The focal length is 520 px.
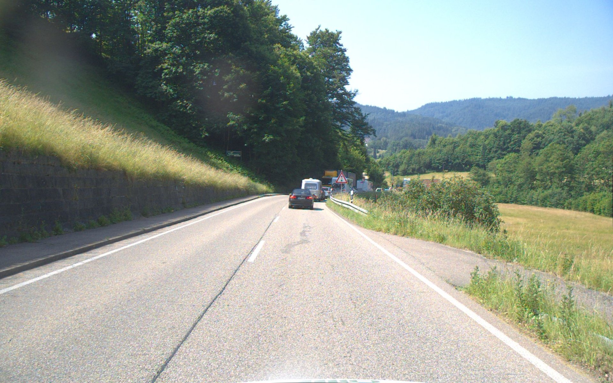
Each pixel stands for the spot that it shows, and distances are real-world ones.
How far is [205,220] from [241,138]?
55870 mm

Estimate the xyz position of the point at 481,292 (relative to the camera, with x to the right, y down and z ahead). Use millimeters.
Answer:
(2396, 1393, 7266)

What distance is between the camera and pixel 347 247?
13238mm

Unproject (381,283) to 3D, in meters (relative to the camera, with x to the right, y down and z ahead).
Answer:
(1.14, 1.46, 8.34)

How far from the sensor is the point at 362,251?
12.6 m

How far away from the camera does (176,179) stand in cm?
2748

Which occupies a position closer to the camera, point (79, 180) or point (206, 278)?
point (206, 278)

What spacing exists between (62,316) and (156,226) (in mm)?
11591

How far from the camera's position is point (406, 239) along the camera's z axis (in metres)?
15.8

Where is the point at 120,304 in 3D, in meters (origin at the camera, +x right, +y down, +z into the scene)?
(-2.38, 1.38, 6.45)

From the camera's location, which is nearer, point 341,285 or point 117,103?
point 341,285

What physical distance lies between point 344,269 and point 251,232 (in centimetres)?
756

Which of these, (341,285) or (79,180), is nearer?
(341,285)

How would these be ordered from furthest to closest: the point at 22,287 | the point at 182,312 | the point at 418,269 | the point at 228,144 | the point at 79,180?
the point at 228,144 → the point at 79,180 → the point at 418,269 → the point at 22,287 → the point at 182,312

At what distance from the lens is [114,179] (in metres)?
18.1

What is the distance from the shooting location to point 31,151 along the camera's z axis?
1273cm

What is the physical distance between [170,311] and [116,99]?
68543 millimetres

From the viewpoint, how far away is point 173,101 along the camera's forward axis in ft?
230

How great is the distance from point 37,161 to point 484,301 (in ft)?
36.8

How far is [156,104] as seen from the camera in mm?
77792

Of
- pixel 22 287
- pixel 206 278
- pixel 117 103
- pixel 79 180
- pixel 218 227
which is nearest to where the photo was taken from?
pixel 22 287

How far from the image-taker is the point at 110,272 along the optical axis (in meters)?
8.77

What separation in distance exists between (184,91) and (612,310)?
6572cm
